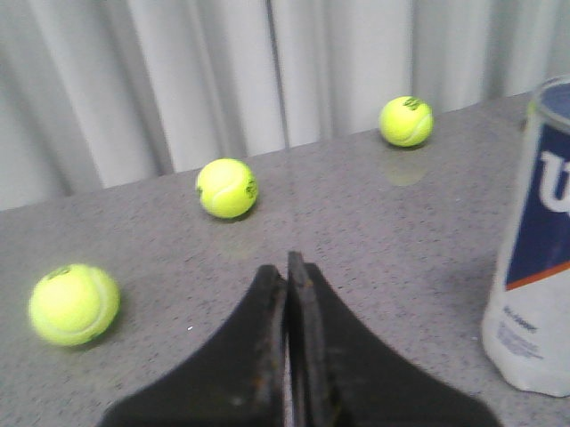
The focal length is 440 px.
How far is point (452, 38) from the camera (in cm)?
62.3
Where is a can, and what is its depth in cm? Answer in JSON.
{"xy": [525, 328], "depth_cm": 26.8}
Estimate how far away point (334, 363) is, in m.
0.071
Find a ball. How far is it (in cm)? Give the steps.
Location: (74, 302)
Opposite edges: (56, 269), (91, 339)
Apparent size = √((91 - 56)² + (339 - 269)²) = 78 px
Actual size ≈ 6.4 cm
Distance = focal length × actual size / apparent size = 440 × 6.4 / 78 = 36.1 cm
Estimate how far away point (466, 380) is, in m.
0.317
